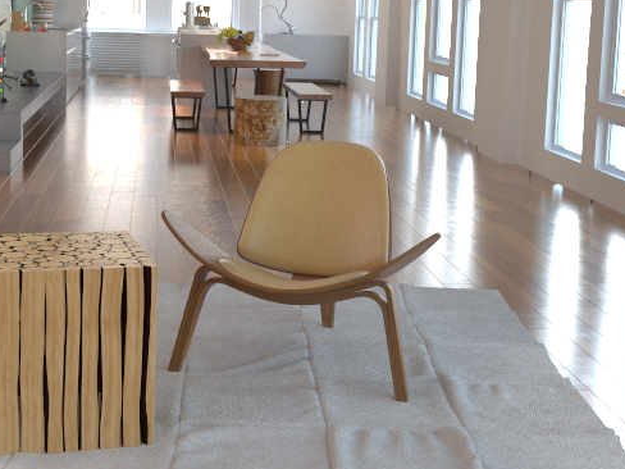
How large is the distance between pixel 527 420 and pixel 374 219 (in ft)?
2.96

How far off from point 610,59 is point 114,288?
5.18 meters

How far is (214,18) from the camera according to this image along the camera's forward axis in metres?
17.7

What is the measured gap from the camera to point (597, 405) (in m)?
3.74

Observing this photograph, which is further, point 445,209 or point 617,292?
point 445,209

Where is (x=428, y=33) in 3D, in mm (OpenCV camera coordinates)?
(1241, -2148, 12116)

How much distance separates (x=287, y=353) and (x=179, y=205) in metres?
2.97

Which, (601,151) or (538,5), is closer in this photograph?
(601,151)

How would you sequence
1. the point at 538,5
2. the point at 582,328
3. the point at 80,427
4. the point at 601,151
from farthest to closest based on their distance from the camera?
the point at 538,5, the point at 601,151, the point at 582,328, the point at 80,427

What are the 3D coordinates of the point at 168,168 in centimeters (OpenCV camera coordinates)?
(-106, -48, 829)

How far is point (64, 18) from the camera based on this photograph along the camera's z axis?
14821mm

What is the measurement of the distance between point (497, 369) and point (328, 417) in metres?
0.82

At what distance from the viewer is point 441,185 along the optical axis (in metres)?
8.00

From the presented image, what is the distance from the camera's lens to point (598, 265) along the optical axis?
5714 mm

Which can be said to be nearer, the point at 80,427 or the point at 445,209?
the point at 80,427

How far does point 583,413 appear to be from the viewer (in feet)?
12.0

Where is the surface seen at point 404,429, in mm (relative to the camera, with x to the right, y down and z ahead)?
(267, 571, 3422)

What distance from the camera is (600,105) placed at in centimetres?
750

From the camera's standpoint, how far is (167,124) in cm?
1104

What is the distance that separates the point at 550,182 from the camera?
27.2 feet

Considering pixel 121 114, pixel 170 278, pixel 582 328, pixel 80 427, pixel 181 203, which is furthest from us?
pixel 121 114

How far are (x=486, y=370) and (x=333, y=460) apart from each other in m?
1.04

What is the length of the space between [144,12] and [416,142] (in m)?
8.50
